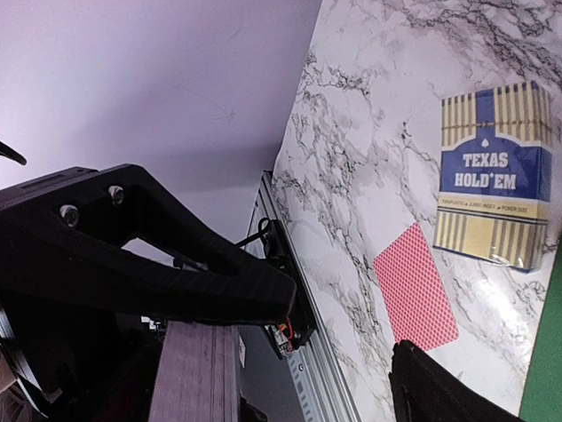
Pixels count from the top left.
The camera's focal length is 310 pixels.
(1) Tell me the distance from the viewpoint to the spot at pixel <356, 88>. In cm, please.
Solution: 28.3cm
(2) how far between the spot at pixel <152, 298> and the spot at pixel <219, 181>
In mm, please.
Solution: 516mm
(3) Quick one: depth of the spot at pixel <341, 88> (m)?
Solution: 0.311m
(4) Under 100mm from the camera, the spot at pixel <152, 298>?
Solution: yes
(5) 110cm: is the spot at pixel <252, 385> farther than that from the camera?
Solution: no
